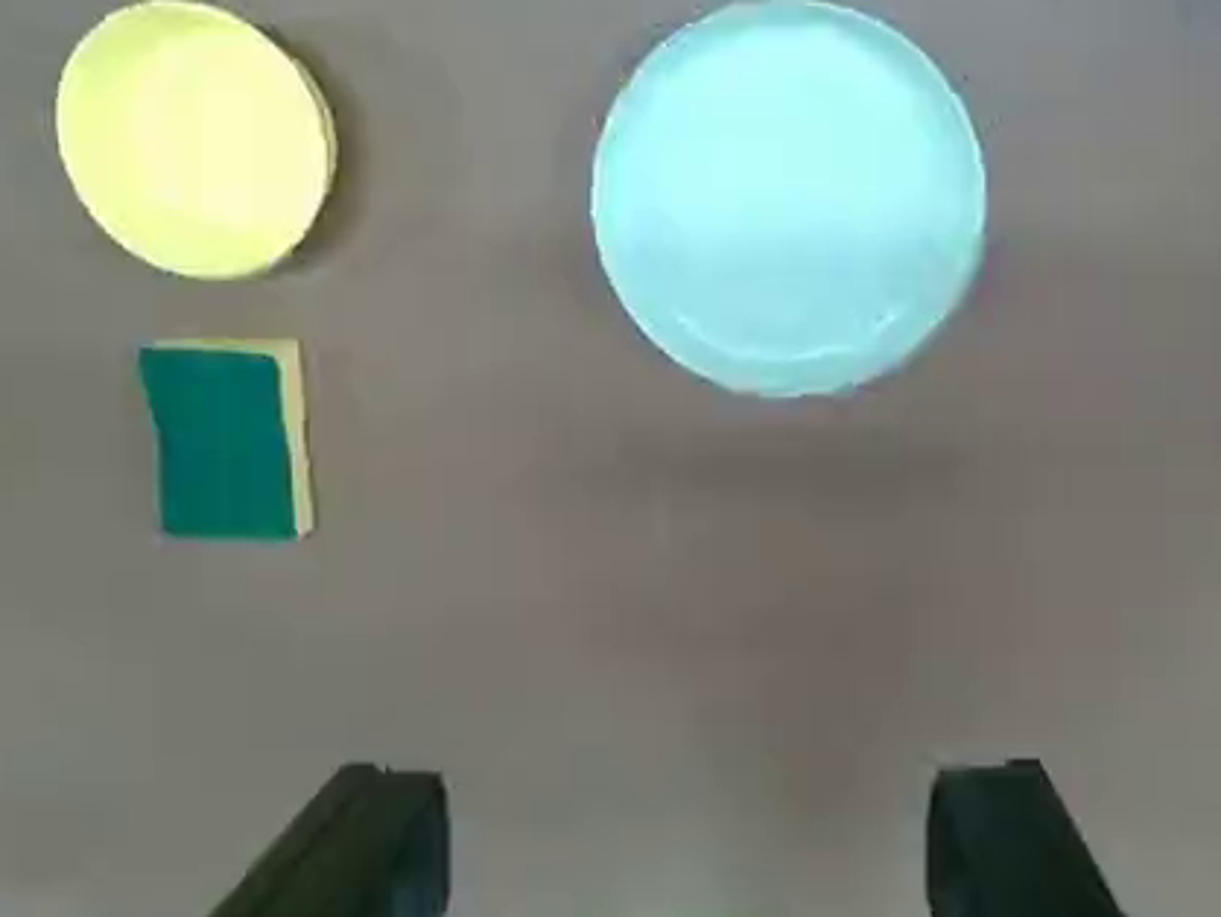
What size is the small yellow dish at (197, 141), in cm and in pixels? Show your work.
Actual size ≈ 11.5 cm
Opposite edges: (112, 238), (269, 42)
Apparent size = √((269 − 112)² + (238 − 42)²) = 251 px
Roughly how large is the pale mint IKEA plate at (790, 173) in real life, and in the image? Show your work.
Actual size ≈ 18.4 cm
Opposite edges: (790, 1), (790, 395)
Apparent size = 395 − 1 = 394 px
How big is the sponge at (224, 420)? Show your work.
Actual size ≈ 10.7 cm
Opposite edges: (219, 343), (233, 538)
Apparent size = √((233 − 219)² + (538 − 343)²) = 196 px
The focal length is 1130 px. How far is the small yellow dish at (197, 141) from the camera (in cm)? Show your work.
Distance from the camera = focal length × actual size ÷ apparent size = 1130 × 11.5 ÷ 251 = 51.8 cm
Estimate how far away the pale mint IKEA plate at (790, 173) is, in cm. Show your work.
Distance from the camera = focal length × actual size ÷ apparent size = 1130 × 18.4 ÷ 394 = 52.8 cm
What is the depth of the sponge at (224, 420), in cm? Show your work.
Distance from the camera = focal length × actual size ÷ apparent size = 1130 × 10.7 ÷ 196 = 61.7 cm
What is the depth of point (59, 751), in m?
0.651
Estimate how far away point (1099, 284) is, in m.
0.560
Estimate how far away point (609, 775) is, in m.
0.653
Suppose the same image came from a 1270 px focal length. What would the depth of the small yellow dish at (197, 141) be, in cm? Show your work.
Distance from the camera = focal length × actual size ÷ apparent size = 1270 × 11.5 ÷ 251 = 58.2 cm
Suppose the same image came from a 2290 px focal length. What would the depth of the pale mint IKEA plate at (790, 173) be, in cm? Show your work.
Distance from the camera = focal length × actual size ÷ apparent size = 2290 × 18.4 ÷ 394 = 106.9 cm
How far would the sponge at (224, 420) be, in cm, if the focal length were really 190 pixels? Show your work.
Distance from the camera = focal length × actual size ÷ apparent size = 190 × 10.7 ÷ 196 = 10.4 cm
